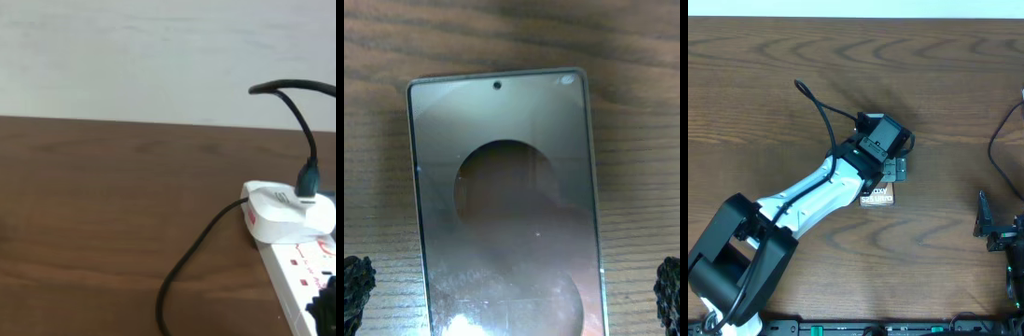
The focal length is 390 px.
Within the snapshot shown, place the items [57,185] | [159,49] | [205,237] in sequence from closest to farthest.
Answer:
[205,237], [57,185], [159,49]

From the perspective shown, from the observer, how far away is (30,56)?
0.541m

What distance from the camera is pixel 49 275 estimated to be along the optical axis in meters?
0.315

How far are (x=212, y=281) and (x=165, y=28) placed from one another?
0.356m

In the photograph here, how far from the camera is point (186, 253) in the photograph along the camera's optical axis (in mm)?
358

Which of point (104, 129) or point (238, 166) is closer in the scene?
point (238, 166)

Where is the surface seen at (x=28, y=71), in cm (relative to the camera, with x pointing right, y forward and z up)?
(-20.4, 55.2, 14.1)

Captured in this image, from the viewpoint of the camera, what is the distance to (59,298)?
0.970ft

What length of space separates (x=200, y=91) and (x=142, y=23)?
12.8cm

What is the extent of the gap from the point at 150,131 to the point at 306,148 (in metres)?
0.216

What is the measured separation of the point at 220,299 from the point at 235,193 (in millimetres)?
161

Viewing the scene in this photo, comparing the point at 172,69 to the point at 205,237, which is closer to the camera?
the point at 205,237

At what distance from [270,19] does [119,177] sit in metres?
0.298

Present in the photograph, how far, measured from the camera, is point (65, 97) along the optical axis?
57.6 cm

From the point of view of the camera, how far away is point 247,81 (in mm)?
589

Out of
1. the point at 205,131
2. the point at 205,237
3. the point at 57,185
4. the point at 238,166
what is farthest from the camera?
the point at 205,131

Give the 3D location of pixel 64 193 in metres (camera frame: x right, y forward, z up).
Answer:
(-0.115, 0.420, -0.028)

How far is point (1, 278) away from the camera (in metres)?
0.305

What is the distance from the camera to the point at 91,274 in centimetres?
32.3

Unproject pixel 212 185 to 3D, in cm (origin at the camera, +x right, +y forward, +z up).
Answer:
(5.0, 46.6, -2.0)

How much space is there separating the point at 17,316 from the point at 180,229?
174 millimetres

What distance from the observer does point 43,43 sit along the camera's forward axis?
535 millimetres
